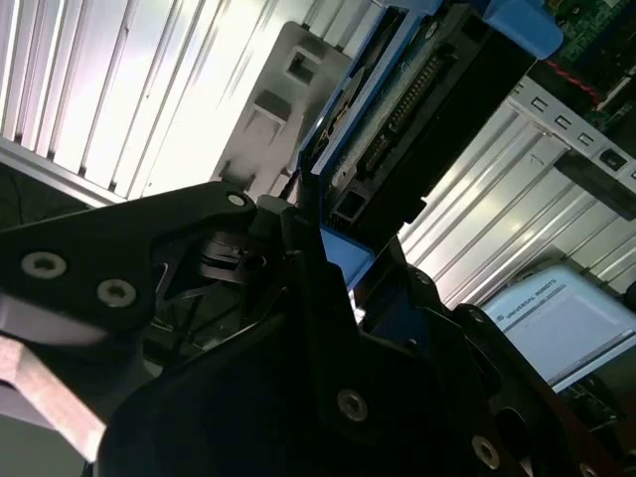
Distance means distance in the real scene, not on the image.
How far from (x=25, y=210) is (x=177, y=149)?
139.8cm

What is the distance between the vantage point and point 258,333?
0.078m

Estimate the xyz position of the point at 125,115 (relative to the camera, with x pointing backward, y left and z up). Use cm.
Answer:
(-45.7, 22.2, 14.1)

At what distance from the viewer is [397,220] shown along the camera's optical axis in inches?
4.97

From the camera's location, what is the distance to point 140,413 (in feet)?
0.183

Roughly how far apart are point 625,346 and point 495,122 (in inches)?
16.05

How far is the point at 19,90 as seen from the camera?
0.448 metres

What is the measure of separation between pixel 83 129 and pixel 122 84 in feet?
0.266

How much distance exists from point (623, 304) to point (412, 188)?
614 mm

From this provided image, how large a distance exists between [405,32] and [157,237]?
0.336 feet

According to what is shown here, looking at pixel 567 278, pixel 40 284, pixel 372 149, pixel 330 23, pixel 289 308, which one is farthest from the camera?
pixel 567 278

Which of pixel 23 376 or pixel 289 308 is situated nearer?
pixel 23 376

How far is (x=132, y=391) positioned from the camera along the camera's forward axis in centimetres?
6.5

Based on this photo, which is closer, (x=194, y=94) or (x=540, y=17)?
(x=540, y=17)

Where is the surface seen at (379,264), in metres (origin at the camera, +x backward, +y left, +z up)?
(-0.138, -0.022, -0.010)

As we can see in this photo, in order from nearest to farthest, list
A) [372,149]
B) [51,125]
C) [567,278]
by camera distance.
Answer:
1. [372,149]
2. [51,125]
3. [567,278]

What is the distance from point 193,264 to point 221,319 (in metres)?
1.676

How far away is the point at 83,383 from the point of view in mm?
62

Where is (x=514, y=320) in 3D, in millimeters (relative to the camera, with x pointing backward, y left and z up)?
(-545, -275, -117)

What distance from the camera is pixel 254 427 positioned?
0.199 feet

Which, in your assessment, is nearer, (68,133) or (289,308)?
(289,308)

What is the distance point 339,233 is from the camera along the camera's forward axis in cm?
12.8

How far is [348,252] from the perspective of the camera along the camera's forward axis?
0.128m
